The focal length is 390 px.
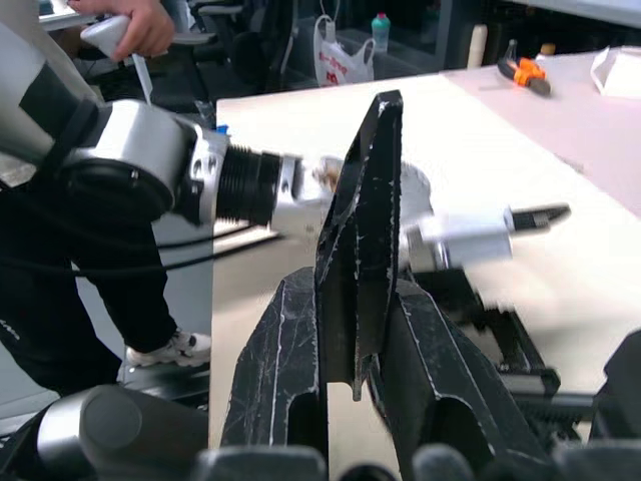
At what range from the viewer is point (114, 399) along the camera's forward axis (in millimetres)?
357

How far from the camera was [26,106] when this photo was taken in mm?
202

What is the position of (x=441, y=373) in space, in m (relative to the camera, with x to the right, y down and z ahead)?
(0.018, 0.021, 0.061)

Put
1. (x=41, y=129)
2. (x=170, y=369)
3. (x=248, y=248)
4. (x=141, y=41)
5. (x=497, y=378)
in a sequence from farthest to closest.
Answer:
(x=170, y=369), (x=141, y=41), (x=248, y=248), (x=41, y=129), (x=497, y=378)

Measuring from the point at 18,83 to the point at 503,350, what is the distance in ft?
0.924

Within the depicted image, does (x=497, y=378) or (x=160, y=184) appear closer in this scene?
(x=497, y=378)

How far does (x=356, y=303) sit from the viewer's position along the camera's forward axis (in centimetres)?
7.6

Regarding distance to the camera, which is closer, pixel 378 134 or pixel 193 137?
pixel 378 134

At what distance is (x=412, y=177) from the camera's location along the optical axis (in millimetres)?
256

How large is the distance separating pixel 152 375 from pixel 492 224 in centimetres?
108.7

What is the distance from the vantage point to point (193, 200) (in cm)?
24.4

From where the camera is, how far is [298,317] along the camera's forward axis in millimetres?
69

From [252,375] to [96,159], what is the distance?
7.77 inches

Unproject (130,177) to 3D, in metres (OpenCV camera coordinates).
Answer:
(-0.106, -0.034, 0.217)

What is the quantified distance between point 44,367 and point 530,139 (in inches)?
36.89

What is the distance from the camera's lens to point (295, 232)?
26.0cm

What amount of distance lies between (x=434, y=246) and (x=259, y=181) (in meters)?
0.116

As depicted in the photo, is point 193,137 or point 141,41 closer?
point 193,137

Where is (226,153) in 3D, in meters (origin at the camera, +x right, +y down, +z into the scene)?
(-0.060, -0.053, 0.247)

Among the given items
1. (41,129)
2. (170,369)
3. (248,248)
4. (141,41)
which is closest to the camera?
(41,129)

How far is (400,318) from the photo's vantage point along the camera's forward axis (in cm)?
7.4

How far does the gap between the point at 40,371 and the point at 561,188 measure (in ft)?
3.108

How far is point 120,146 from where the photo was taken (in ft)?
0.704
